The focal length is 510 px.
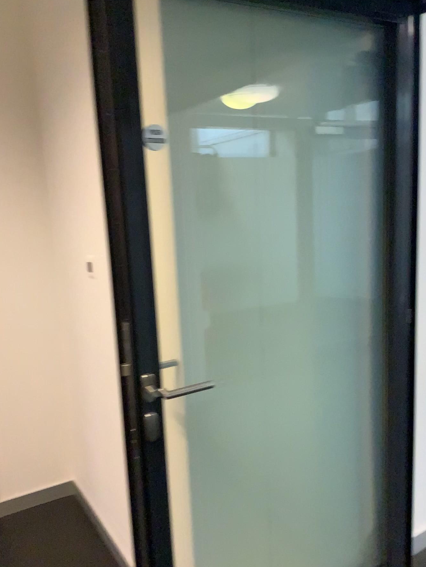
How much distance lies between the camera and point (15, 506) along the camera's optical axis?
262 cm

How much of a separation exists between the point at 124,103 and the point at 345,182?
0.80m

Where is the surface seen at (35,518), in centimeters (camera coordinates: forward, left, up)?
(253, 88, -117)

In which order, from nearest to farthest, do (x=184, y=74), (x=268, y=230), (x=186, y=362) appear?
(x=184, y=74) < (x=186, y=362) < (x=268, y=230)

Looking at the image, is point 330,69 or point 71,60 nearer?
point 330,69

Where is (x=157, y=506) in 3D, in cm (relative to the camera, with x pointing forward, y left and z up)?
(136, 15, -60)

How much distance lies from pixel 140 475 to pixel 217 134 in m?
0.92

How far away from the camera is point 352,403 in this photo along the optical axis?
1.82m

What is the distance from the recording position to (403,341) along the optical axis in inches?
70.8

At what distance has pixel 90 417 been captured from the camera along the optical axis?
86.3 inches

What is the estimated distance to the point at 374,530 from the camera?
6.19 feet

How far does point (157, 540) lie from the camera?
1.38m

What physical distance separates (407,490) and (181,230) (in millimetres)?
1423

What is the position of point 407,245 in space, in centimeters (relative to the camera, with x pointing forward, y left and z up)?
(171, -65, 13)

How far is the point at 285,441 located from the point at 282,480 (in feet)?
0.43

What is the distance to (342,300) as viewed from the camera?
1736 millimetres

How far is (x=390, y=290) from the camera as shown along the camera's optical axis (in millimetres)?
1709

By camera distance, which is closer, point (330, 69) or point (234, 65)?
point (234, 65)

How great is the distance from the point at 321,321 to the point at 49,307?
1495 mm

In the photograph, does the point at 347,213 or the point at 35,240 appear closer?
the point at 347,213

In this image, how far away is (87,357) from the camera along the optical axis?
2.09 meters

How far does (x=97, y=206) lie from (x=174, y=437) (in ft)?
2.28

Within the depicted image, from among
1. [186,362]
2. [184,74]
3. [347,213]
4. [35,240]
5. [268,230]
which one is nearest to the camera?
[184,74]
